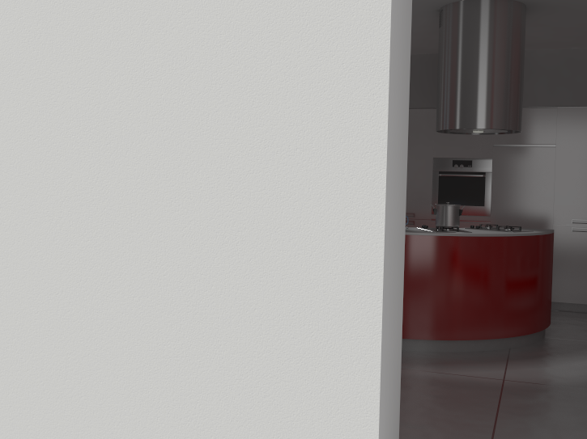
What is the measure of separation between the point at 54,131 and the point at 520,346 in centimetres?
438

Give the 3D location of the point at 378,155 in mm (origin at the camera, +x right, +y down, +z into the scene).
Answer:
(219, -165, 1855)

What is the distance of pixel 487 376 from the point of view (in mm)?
4676

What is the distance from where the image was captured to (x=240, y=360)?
2.01 m

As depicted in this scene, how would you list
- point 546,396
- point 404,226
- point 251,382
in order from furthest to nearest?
point 546,396
point 404,226
point 251,382

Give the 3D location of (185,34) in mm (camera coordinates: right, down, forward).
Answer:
(-307, -525, 2019)

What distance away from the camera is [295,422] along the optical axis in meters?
1.96

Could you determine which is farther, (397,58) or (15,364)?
(15,364)

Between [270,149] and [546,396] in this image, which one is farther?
[546,396]

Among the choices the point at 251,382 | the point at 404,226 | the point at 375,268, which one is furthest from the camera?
the point at 404,226

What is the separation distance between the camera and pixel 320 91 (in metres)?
1.90

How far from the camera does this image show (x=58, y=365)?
2.21 meters

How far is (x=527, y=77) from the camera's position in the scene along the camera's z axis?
7.20 metres

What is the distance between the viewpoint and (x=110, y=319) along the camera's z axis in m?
2.14

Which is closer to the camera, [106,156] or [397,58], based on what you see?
[397,58]

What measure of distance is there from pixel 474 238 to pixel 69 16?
12.4 ft

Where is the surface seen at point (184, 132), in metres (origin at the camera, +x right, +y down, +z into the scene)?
(-0.31, -0.25, 2.03)

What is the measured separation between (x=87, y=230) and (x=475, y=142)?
231 inches

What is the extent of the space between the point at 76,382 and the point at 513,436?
7.55ft

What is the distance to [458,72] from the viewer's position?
210 inches

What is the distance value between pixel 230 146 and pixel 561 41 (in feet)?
18.5

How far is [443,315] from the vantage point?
5.27 m

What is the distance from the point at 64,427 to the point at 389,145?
1.31 m
